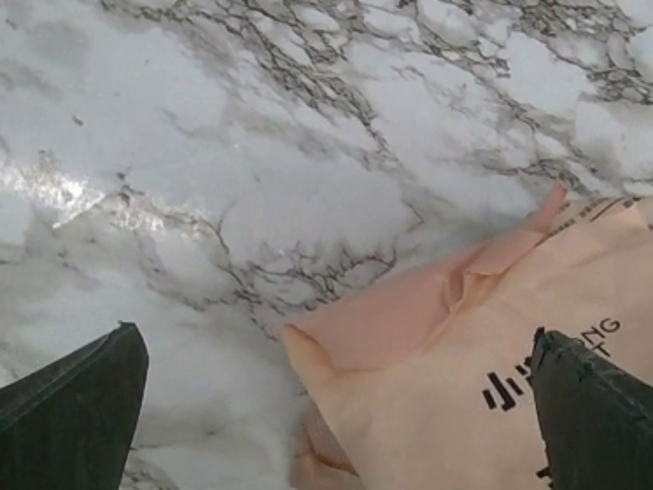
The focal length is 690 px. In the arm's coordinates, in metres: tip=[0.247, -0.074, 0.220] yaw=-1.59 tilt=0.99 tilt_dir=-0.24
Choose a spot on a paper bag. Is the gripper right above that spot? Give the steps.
Paper bag: at (421, 429)
Going straight down, the gripper lands at: (220, 326)
Error right in the image ~ 0.043 m
Error up in the image ~ -0.028 m
Image right, in the arm's axes = (cos(yaw), sin(yaw)) = (cos(-1.59), sin(-1.59)) = (-0.019, -1.000)
Image up, in the arm's axes = (-sin(yaw), cos(yaw)) = (1.000, -0.019)
Move = error right * image right + error up * image up = 0.043 * (-0.019, -1.000) + (-0.028) * (1.000, -0.019) = (-0.029, -0.042) m
New position = tip + move = (0.247, -0.074) + (-0.029, -0.042) = (0.218, -0.116) m
Distance to move = sqrt((-0.029)**2 + (-0.042)**2) = 0.051 m
Lined up (within 0.02 m)? 0.051 >= 0.02, so no
